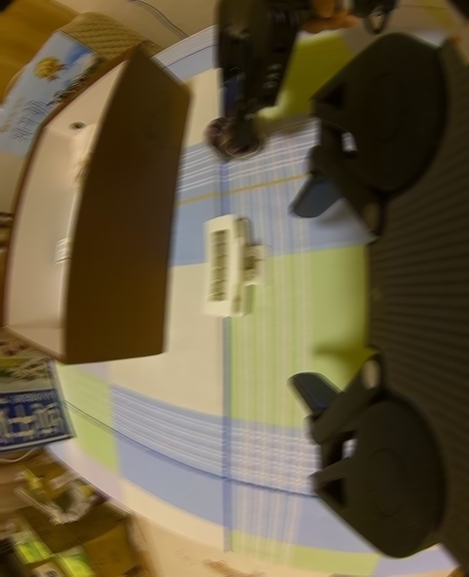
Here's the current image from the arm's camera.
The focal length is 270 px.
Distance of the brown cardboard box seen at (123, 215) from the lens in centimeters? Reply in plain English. It's roughly 21.5 cm from the lens.
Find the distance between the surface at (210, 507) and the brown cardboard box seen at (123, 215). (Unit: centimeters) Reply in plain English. 31.3 cm
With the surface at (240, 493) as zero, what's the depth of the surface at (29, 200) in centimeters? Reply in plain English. Around 9.9 cm deeper.
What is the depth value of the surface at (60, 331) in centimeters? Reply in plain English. Depth: 34.3 cm.
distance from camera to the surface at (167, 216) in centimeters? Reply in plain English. I'd estimate 26.9 cm.
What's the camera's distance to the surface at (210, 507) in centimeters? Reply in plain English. Estimated at 22.8 cm.
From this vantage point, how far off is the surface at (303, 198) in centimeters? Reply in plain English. It's 11.6 cm away.
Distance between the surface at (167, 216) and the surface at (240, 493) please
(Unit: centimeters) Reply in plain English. About 29.5 cm apart.
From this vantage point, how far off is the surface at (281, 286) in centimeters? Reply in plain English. I'd estimate 22.0 cm.
